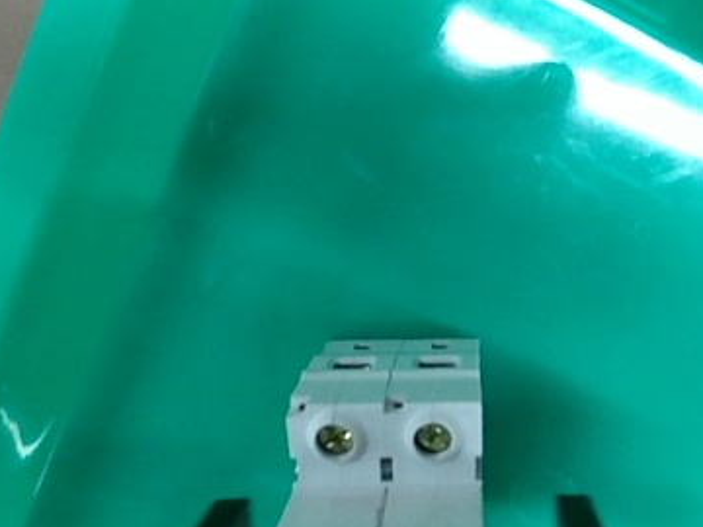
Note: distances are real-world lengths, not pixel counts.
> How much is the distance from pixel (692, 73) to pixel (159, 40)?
Approximately 11.1cm
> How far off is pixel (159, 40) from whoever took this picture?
Approximately 15.7cm
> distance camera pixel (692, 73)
Approximately 15.3cm
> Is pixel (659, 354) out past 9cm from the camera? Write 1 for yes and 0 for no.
1
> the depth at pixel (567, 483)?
Approximately 17.9cm
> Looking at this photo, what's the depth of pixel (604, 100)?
Approximately 15.8cm
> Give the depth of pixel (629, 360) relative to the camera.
Approximately 16.9cm
